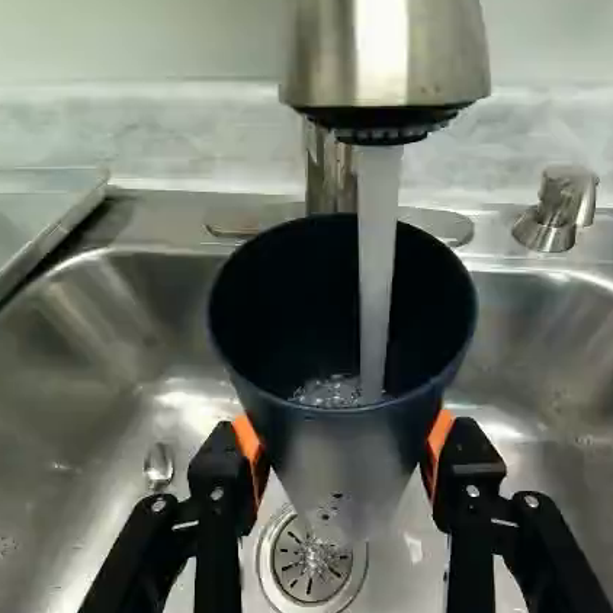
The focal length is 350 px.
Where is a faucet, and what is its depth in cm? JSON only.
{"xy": [549, 225], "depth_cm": 30.4}
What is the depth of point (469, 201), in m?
0.366
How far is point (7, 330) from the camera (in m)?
0.288
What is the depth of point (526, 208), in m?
0.353
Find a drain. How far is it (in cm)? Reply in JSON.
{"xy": [310, 575], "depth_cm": 35.0}
